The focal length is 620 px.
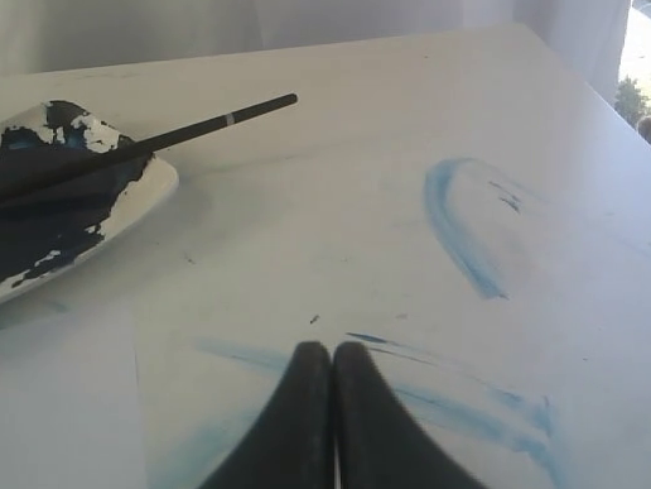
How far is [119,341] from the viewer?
35.4 centimetres

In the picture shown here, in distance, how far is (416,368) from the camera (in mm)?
321

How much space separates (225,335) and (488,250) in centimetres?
16.9

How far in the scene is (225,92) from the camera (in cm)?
61.5

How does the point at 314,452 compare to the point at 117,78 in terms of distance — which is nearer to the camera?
the point at 314,452

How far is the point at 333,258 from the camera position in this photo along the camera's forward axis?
1.300ft

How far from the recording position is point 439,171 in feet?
1.530

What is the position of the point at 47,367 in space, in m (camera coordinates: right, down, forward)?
(-0.152, 0.067, 0.343)

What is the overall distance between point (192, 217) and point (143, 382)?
0.487 feet

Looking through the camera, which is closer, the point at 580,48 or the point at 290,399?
the point at 290,399

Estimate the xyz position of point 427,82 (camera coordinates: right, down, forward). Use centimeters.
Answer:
(9.7, -15.4, 59.1)

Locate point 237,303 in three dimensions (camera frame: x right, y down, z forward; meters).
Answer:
(-0.052, 0.035, 0.370)

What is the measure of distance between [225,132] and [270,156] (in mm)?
67

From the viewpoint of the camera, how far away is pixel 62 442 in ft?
0.995

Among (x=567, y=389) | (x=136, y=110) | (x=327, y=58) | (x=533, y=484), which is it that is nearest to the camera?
(x=533, y=484)

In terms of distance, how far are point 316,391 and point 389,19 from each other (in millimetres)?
715

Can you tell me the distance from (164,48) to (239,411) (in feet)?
1.894

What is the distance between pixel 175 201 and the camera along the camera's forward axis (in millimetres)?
466

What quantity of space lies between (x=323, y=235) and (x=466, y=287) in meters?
0.103

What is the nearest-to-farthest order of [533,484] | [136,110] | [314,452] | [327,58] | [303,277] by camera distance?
[314,452] < [533,484] < [303,277] < [136,110] < [327,58]

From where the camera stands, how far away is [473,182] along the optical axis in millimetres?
450

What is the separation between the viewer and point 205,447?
294 mm

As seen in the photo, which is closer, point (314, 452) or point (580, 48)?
point (314, 452)
